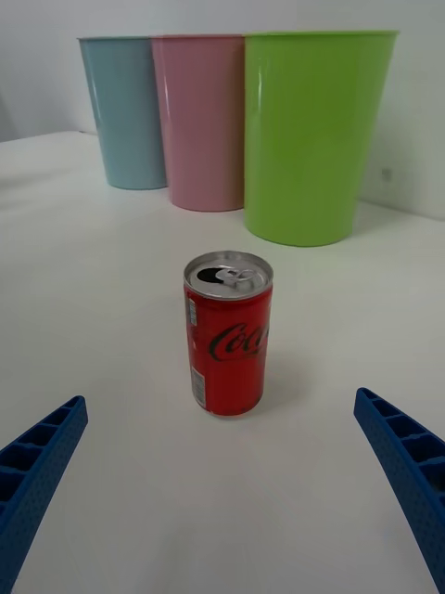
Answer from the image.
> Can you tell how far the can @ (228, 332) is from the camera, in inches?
Roughly 8.1 in from the viewpoint.
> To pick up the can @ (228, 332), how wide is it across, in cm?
5.0 cm wide.
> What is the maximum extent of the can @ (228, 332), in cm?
It comes to about 11.1 cm.
